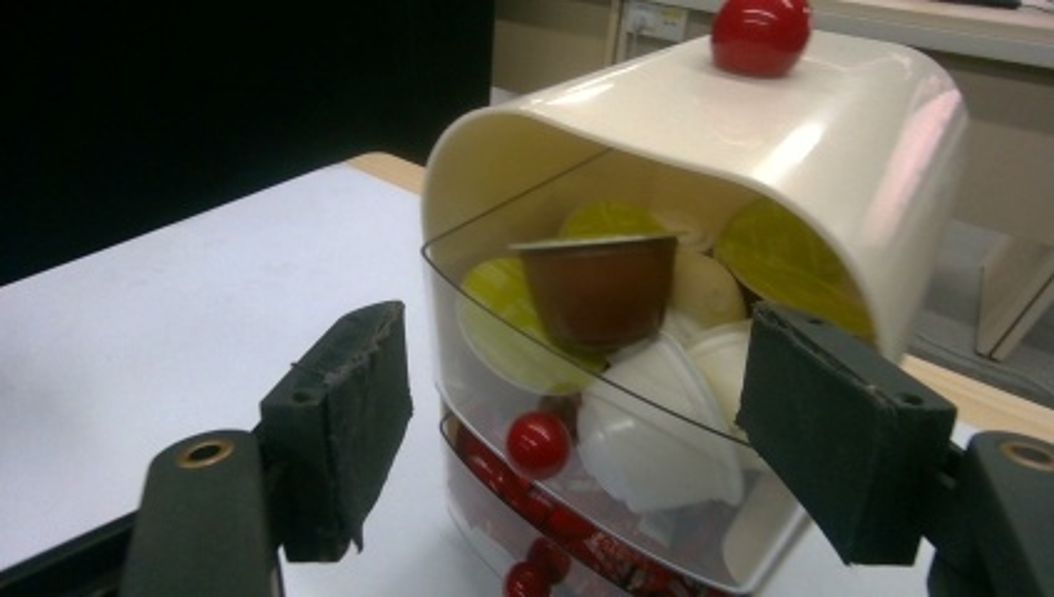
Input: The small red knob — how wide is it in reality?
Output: 0.016 meters, roughly.
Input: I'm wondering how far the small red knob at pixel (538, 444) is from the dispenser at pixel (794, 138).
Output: Just about 0.091 meters.
